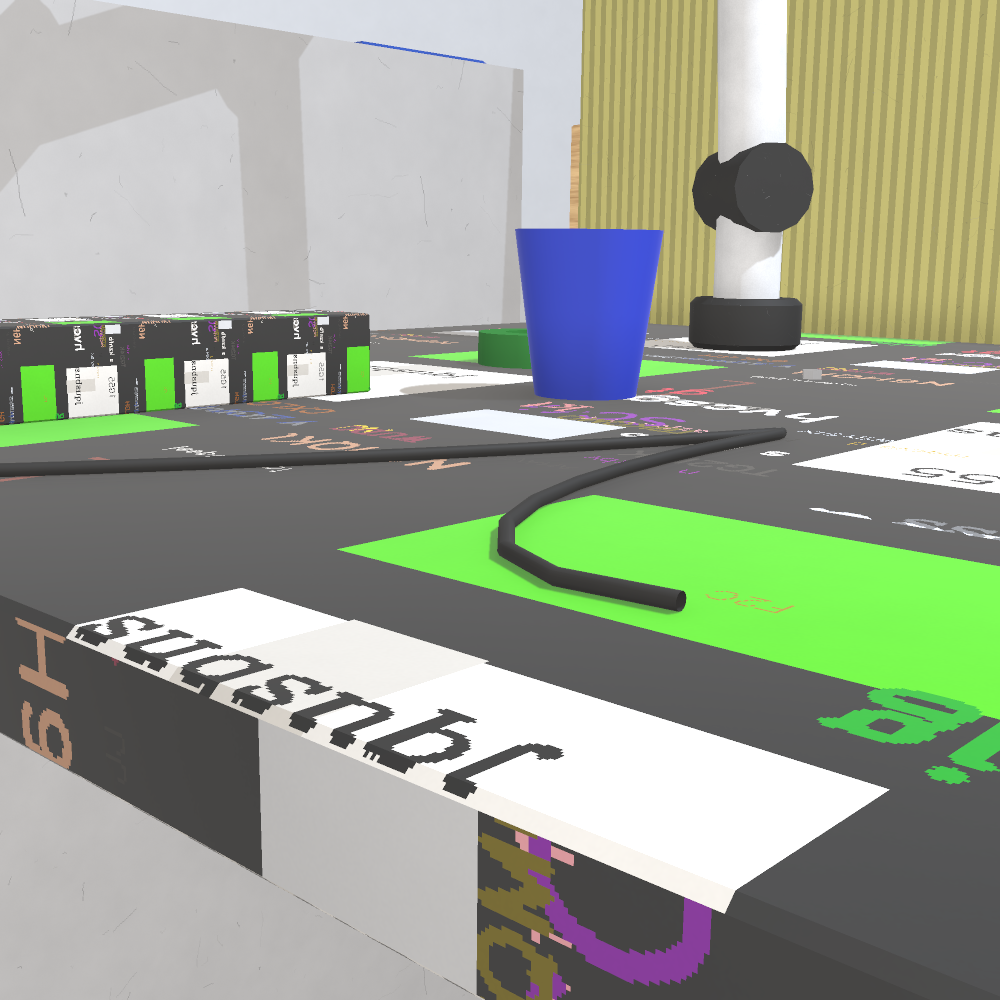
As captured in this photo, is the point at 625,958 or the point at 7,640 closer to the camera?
the point at 625,958

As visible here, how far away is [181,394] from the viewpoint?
1.754 feet

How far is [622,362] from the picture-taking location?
1.909 feet

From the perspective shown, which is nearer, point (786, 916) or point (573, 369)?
point (786, 916)

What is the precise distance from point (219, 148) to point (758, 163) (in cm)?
43.3

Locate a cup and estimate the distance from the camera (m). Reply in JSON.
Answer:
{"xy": [587, 308], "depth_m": 0.569}

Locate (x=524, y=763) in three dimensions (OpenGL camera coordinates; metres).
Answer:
(0.003, -0.036, -0.173)

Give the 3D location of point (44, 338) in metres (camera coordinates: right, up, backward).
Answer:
(-0.175, 0.062, -0.489)

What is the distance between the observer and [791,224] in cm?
86.6

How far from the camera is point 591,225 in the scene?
4.005 ft

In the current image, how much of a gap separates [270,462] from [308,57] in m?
0.77

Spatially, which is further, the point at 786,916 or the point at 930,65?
the point at 930,65

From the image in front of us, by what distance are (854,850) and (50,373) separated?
0.41 meters

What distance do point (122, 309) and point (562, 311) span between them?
515 mm

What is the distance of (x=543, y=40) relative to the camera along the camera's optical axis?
3.68 meters

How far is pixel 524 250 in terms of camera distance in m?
0.58

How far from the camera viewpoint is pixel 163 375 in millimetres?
527

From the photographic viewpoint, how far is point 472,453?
42.0 cm
